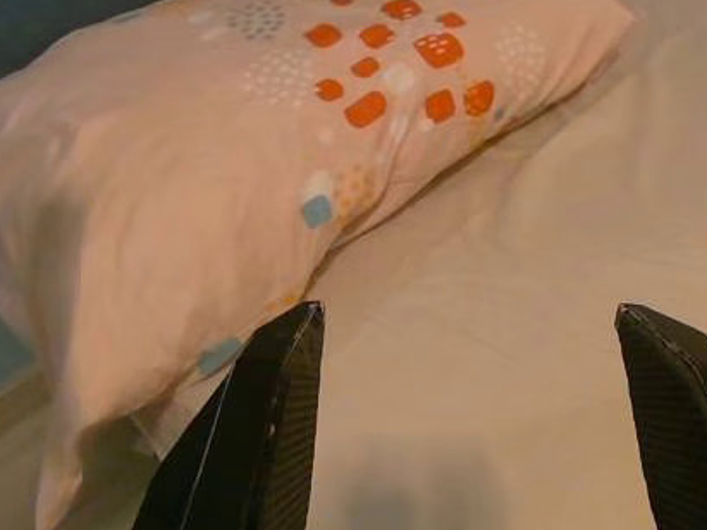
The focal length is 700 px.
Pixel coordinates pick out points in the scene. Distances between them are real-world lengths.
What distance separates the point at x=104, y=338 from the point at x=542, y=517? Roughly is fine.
29 cm
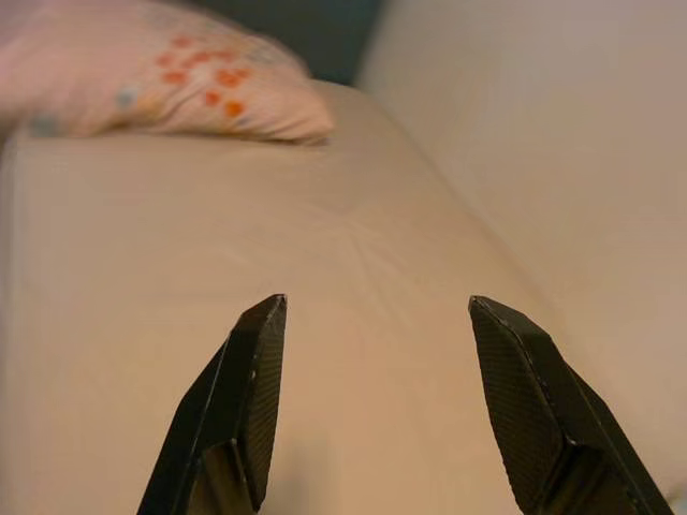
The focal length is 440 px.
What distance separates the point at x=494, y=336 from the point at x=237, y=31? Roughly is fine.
100 cm
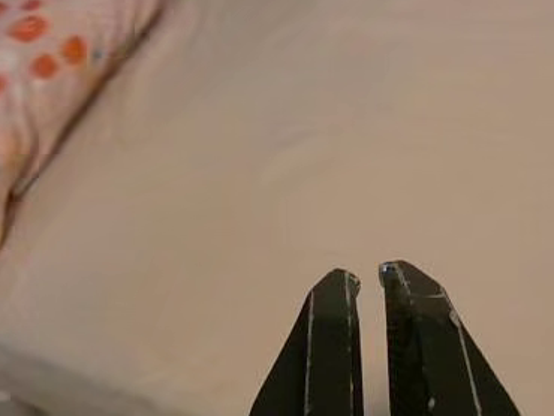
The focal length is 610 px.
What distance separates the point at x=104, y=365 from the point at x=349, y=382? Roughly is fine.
51 cm
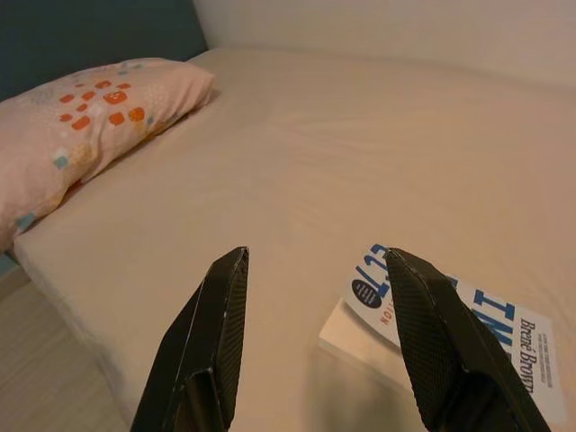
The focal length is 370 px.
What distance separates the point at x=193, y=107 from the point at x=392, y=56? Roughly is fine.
50 cm
